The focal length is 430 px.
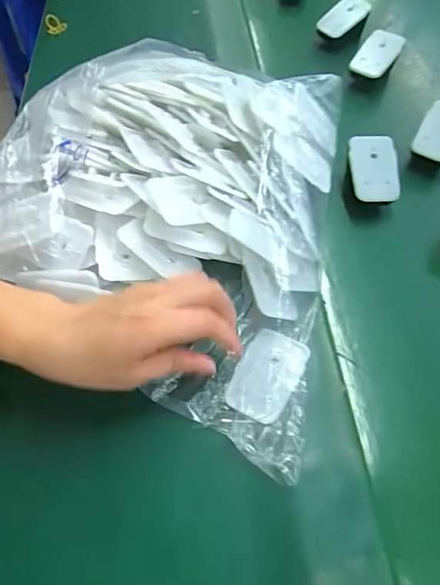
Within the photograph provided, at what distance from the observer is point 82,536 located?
0.269 m

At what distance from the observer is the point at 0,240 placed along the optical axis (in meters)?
0.345

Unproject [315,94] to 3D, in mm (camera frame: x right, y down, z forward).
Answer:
(86, -180, 388)

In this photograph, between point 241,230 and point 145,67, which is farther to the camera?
point 145,67

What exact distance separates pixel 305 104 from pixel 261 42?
44.9 cm

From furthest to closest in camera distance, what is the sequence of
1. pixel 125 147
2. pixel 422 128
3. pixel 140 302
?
pixel 422 128 → pixel 125 147 → pixel 140 302

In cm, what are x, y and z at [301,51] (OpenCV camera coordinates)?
(13.1, -39.1, 69.2)

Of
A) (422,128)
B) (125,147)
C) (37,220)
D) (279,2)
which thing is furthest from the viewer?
(279,2)

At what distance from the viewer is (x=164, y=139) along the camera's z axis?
379 millimetres

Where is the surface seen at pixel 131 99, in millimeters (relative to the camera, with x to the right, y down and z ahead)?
(-80, -175, 388)

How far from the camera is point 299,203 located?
0.359 m

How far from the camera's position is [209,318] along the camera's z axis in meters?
0.280

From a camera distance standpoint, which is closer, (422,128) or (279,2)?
(422,128)

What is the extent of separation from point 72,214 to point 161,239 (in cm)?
7.4

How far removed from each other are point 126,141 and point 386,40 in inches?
12.31

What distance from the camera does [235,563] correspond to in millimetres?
270

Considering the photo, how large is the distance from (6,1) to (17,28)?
0.227ft

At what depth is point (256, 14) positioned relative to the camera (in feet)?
2.296

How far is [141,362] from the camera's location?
0.272m

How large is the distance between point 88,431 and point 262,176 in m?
0.237

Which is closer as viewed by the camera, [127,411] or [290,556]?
[290,556]

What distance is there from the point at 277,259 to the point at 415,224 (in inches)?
6.18

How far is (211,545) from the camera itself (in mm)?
275
